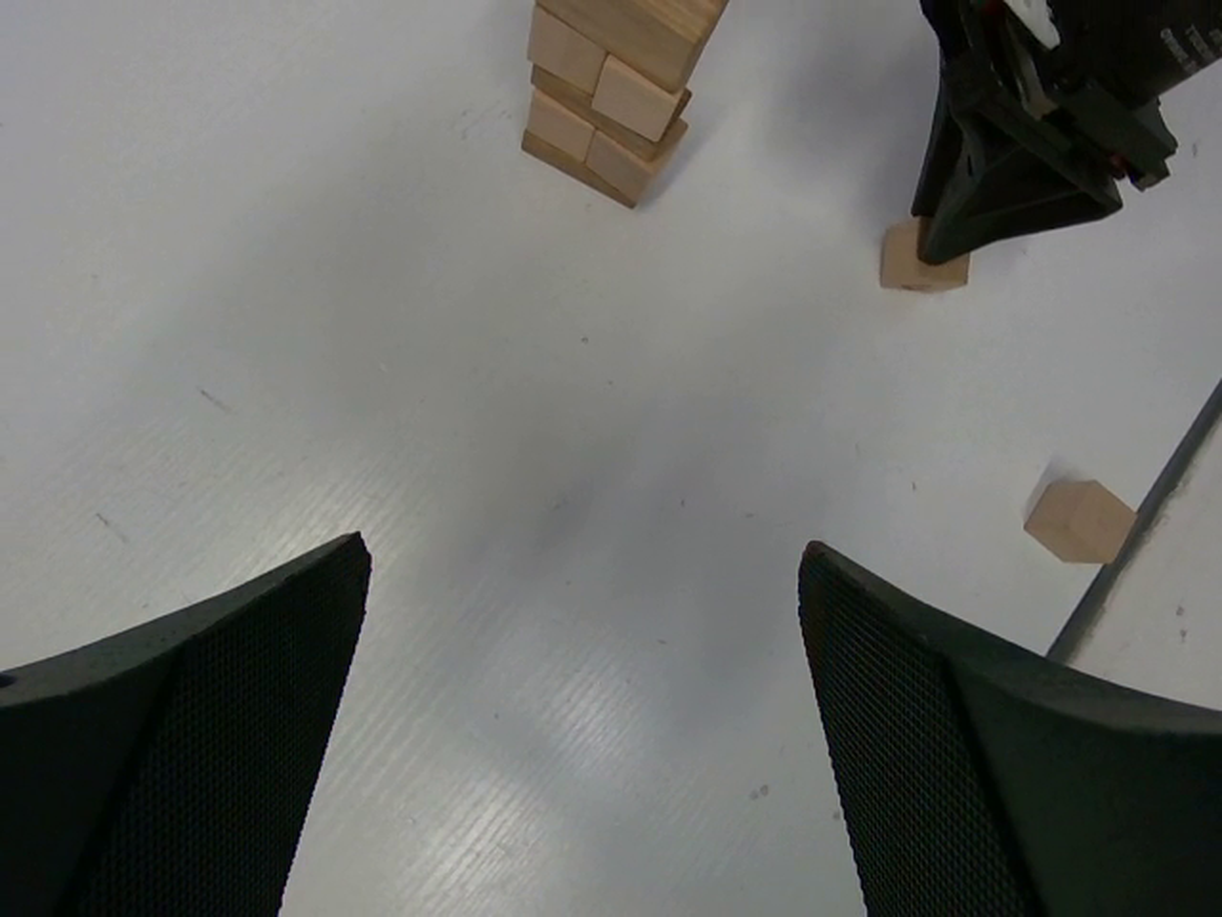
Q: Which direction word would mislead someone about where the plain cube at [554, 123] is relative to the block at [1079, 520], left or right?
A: Right
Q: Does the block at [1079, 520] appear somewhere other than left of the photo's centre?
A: Yes
